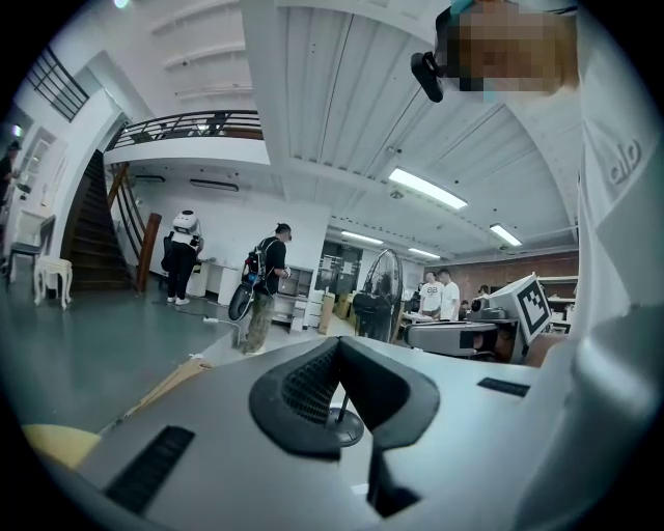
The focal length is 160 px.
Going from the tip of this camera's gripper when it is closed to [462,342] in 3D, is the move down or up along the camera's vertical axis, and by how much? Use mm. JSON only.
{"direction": "down", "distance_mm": 36}

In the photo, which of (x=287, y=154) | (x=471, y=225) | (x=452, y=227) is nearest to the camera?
(x=287, y=154)

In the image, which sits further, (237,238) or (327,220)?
(327,220)

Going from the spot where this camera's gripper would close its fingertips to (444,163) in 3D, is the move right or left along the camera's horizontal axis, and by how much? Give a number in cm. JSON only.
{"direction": "right", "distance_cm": 145.8}

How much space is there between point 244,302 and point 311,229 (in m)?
2.249

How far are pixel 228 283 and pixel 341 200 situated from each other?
9.419 feet

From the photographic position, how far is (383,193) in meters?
2.408

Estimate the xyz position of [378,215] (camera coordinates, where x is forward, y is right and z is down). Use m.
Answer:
(3.625, 1.065, -1.149)

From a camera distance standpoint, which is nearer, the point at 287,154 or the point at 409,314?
the point at 287,154

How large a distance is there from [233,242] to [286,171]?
1.910m

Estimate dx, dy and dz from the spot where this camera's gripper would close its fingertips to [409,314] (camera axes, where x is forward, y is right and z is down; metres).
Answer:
(2.808, 1.517, 1.007)

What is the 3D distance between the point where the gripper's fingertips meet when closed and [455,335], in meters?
0.135

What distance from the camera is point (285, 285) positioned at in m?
3.117

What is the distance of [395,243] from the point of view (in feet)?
14.891

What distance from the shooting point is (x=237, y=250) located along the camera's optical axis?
9.932 ft

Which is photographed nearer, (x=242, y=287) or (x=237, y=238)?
(x=242, y=287)

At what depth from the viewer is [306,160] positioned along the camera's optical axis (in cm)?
219.1

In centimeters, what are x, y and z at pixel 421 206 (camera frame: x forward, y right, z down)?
(242.2, 151.4, -96.5)

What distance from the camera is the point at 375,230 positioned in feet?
14.548

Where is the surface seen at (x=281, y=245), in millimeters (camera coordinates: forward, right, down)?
(1913, -659, -220)

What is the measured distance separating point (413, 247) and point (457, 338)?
16.468 feet

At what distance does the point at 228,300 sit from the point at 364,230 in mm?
3741

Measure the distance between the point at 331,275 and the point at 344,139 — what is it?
11.929 feet

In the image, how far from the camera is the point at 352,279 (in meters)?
4.896

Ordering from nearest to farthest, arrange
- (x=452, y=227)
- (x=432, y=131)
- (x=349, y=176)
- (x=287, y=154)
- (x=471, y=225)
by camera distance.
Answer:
(x=432, y=131), (x=287, y=154), (x=349, y=176), (x=471, y=225), (x=452, y=227)

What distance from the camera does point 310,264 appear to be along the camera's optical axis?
3.417 metres

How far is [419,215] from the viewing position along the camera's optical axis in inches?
124.38
